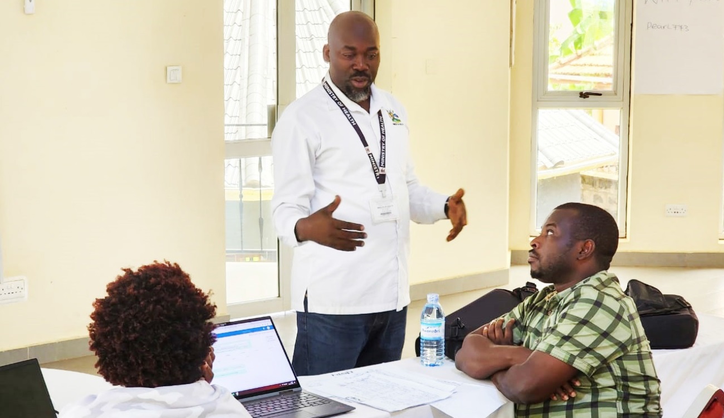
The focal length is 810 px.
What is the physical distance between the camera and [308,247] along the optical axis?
2561 millimetres

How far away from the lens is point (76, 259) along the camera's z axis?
451cm

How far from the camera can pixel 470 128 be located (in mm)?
6344

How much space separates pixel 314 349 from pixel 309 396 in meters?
0.44

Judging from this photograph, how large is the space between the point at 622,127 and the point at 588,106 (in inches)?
14.2

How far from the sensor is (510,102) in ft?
23.9

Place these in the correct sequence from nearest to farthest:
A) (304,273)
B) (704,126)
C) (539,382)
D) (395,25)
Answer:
(539,382) → (304,273) → (395,25) → (704,126)

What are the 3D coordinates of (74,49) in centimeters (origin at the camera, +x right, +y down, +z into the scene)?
(-156, -87, 439)

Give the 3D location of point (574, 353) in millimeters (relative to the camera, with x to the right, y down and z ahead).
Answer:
(529, 359, 2014)

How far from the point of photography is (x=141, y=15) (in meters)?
4.62

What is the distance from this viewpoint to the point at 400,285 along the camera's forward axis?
259cm

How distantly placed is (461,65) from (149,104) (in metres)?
2.58

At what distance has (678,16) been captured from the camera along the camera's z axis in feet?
23.5

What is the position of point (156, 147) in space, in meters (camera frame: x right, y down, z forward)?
(-1.21, -0.36, 4.74)

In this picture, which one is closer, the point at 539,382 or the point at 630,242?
the point at 539,382

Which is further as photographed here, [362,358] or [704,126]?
[704,126]

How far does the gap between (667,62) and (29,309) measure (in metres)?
5.61

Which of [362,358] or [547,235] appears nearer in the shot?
[547,235]

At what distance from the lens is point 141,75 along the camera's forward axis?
4.64 meters

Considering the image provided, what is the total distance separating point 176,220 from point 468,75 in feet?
8.66

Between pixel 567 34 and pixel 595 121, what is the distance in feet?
2.76

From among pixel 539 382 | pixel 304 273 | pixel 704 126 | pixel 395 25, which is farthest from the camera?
pixel 704 126

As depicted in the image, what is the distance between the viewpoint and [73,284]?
4516mm
